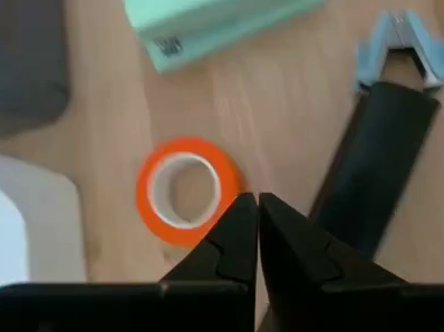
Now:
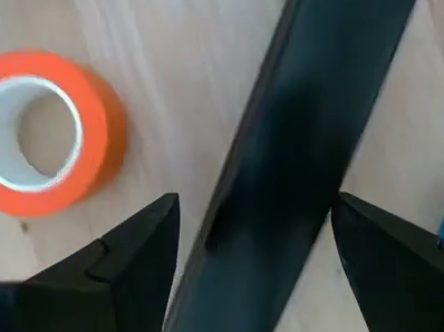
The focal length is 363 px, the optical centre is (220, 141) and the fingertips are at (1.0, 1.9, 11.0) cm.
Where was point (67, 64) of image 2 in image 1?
[213, 147]
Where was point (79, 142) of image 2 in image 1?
[217, 197]
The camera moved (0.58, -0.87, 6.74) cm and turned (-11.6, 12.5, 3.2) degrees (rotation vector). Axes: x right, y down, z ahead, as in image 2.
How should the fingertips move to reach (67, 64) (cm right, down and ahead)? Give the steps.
Same point in image 1: (213, 147)
Lens distortion: small
Corrected for the turn = (213, 147) rotated by (11.6, -12.5, -3.2) degrees = (129, 74)
Parallax in x = 129 - 67 = 62 px
Pixels from centre = 129 - 220 = -91 px
Depth = (focal length * move right - pixels from centre * move ahead) / parallax = (363 * 0.58 - (-91) * 6.74) / 62 = (210.54 - (-613.34)) / 62 = 823.88 / 62 = 13.3 cm
Right of the camera = (x - centre x) * depth / focal length = (67 - 220) * 13.3 / 363 = -5.6 cm
Down from the camera = (y - centre y) * depth / focal length = (64 - 141) * 13.3 / 363 = -2.8 cm
Offset = (right, down, depth) - fingertips = (-5.6, -2.8, 13.3) - (1.0, 1.9, 11.0) = (-6.6, -4.7, 2.3) cm
Between the fingers? no
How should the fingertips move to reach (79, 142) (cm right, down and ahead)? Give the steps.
Same point in image 1: (217, 197)
Lens distortion: small
Corrected for the turn = (217, 197) rotated by (11.6, -12.5, -3.2) degrees = (138, 126)
Parallax in x = 138 - 79 = 59 px
Pixels from centre = 138 - 220 = -82 px
Depth = (focal length * move right - pixels from centre * move ahead) / parallax = (363 * 0.58 - (-82) * 6.74) / 59 = (210.54 - (-552.68)) / 59 = 763.22 / 59 = 12.9 cm
Right of the camera = (x - centre x) * depth / focal length = (79 - 220) * 12.9 / 363 = -5.0 cm
Down from the camera = (y - centre y) * depth / focal length = (142 - 141) * 12.9 / 363 = 0.0 cm
Offset = (right, down, depth) - fingertips = (-5.0, 0.0, 12.9) - (1.0, 1.9, 11.0) = (-6.0, -1.9, 1.9) cm
Between the fingers? no
